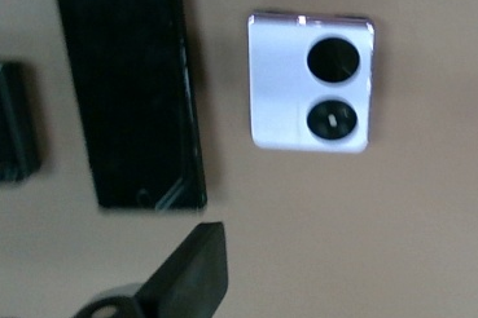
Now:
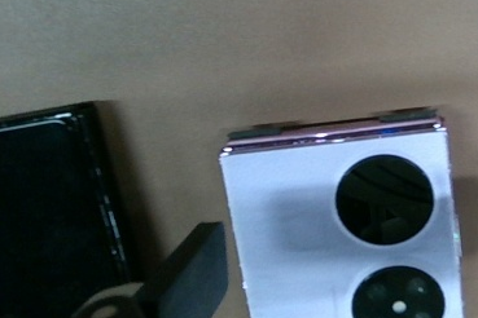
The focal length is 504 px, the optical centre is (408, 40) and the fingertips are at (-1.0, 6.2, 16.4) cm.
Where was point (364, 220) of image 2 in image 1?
[319, 68]
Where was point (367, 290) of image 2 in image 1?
[316, 108]
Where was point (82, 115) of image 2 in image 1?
out of view
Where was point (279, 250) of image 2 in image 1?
[271, 77]
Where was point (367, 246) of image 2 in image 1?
[319, 83]
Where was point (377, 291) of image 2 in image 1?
[322, 109]
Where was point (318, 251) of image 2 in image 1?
[292, 82]
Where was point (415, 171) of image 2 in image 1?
[352, 47]
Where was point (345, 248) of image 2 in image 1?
[307, 82]
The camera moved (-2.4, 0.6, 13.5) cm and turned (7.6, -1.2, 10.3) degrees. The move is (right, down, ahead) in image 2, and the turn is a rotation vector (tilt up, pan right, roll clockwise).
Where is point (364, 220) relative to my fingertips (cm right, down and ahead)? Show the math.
Match in image 1: (319, 68)
Lens distortion: small
With the camera's turn undone = (319, 68) rotated by (-7.6, 1.2, -10.3) degrees = (341, 150)
Shift in y = 150 - 220 = -70 px
Pixels from centre = 150 - 40 = 110 px
Depth = (focal length * move down - pixels from centre * move ahead) / shift = (504 * 0.6 - 110 * 13.5) / (-70) = (302.4 - 1485) / (-70) = -1182.6 / (-70) = 16.9 cm
Right of the camera = (x - centre x) * depth / focal length = (364 - 408) * 16.9 / 504 = -1.5 cm
Down from the camera = (y - centre y) * depth / focal length = (220 - 40) * 16.9 / 504 = 6.0 cm
Offset = (right, down, depth) - fingertips = (-1.5, 6.0, 16.9) - (-1.0, 6.2, 16.4) = (-0.5, -0.2, 0.5) cm
Would closing now pinch that exact spot? yes
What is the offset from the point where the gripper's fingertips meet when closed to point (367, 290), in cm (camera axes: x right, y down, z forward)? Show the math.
Match in image 1: (316, 108)
Lens distortion: small
With the camera's turn undone = (316, 108) rotated by (-7.6, 1.2, -10.3) degrees = (344, 192)
Shift in y = 192 - 290 = -98 px
Pixels from centre = 192 - 40 = 152 px
Depth = (focal length * move down - pixels from centre * move ahead) / shift = (504 * 0.6 - 152 * 13.5) / (-98) = (302.4 - 2052) / (-98) = -1749.6 / (-98) = 17.9 cm
Right of the camera = (x - centre x) * depth / focal length = (367 - 408) * 17.9 / 504 = -1.5 cm
Down from the camera = (y - centre y) * depth / focal length = (290 - 40) * 17.9 / 504 = 8.9 cm
Offset = (right, down, depth) - fingertips = (-1.5, 8.9, 17.9) - (-1.0, 6.2, 16.4) = (-0.5, 2.7, 1.5) cm
Would closing now pinch that exact spot? no
